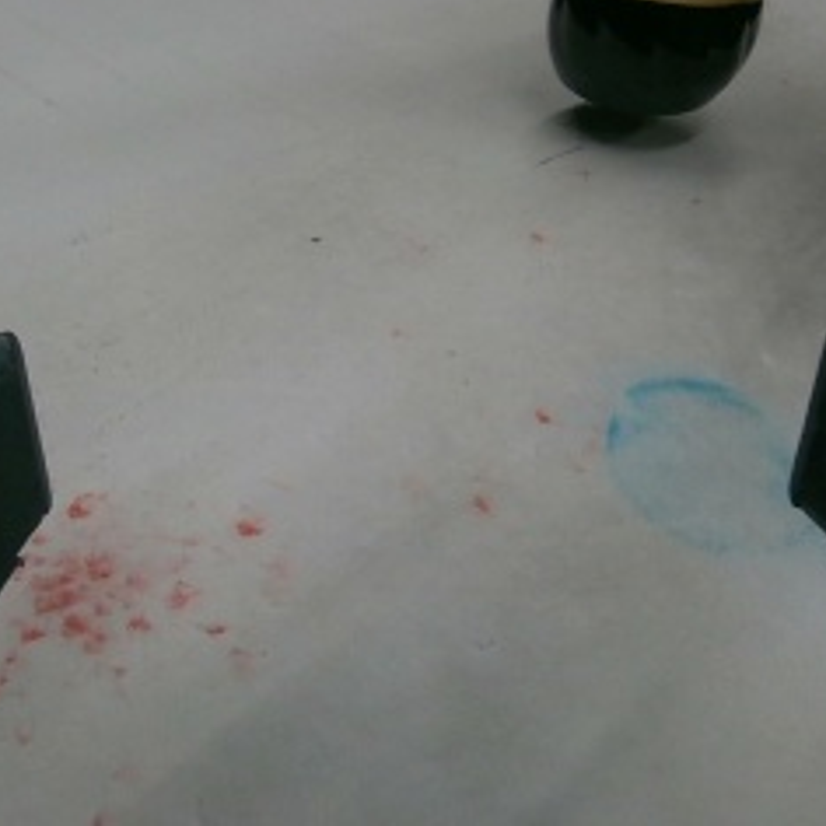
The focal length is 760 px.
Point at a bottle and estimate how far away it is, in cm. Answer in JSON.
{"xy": [652, 43], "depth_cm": 23.5}
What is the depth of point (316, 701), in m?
0.12
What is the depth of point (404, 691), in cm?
12.6
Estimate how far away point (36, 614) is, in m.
0.13
